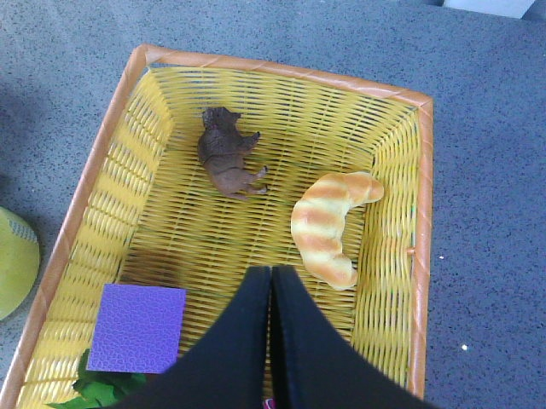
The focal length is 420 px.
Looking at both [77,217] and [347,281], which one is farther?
[347,281]

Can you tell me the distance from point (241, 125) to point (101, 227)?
0.163 m

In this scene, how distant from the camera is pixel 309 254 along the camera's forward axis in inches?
14.43

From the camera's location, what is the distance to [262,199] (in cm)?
41.2

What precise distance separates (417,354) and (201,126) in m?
0.282

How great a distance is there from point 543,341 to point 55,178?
493 mm

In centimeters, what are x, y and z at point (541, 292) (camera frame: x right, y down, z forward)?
(26.0, 9.4, 40.6)

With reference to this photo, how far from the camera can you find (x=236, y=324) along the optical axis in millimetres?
81

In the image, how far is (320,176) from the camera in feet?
1.383

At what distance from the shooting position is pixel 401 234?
1.187 feet

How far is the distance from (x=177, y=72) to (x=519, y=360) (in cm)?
41.1

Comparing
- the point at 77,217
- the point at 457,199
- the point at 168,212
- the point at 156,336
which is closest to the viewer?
the point at 156,336

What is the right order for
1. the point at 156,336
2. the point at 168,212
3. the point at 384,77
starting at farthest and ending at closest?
the point at 384,77 > the point at 168,212 > the point at 156,336

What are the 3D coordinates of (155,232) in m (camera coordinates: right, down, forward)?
(-0.107, 0.035, 0.393)

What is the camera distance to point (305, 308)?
0.290ft

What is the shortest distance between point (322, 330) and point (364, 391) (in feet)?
0.067

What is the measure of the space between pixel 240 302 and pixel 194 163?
0.341 metres

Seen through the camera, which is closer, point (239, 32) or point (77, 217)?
point (77, 217)

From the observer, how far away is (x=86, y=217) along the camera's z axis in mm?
340

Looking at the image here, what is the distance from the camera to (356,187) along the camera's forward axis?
0.384m

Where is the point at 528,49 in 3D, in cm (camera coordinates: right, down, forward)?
(30.5, -17.1, 49.9)

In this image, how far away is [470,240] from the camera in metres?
0.418

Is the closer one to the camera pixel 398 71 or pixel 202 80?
pixel 202 80
